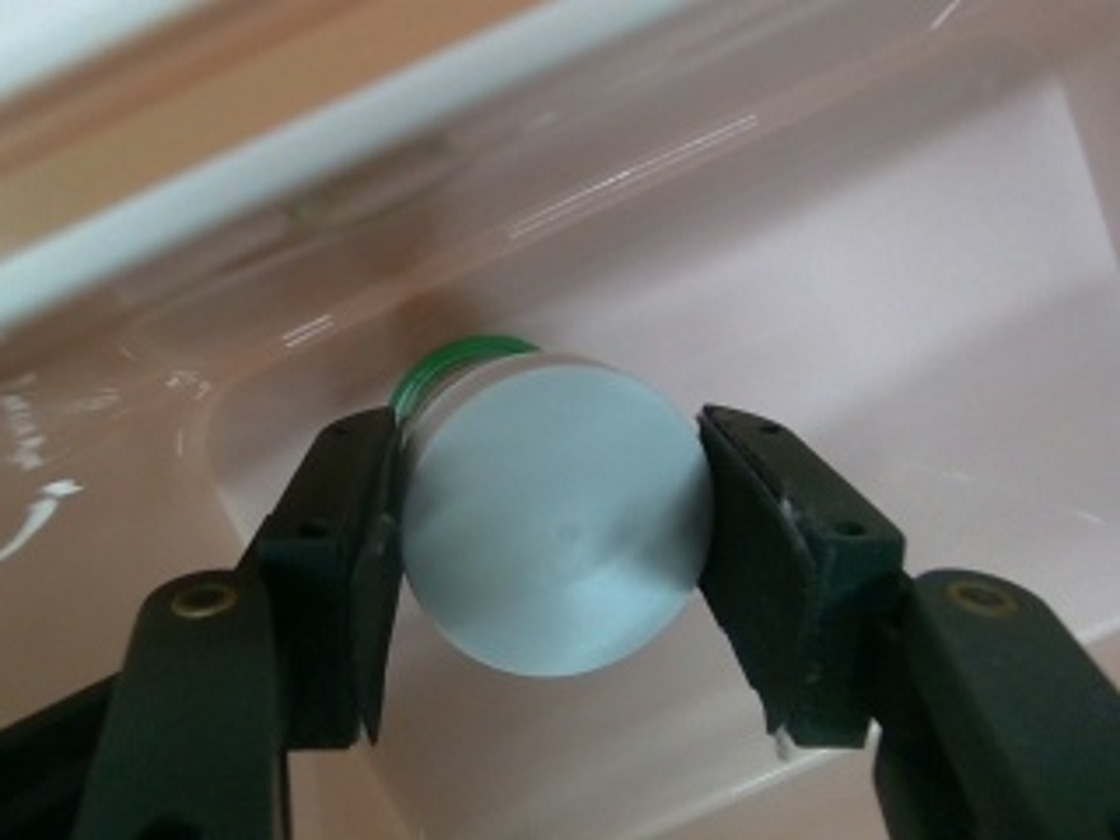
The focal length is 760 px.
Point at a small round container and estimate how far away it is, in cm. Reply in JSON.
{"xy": [554, 481], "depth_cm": 9.3}
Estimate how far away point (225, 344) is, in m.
0.16
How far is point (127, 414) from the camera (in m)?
0.16
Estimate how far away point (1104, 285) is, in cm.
16.8
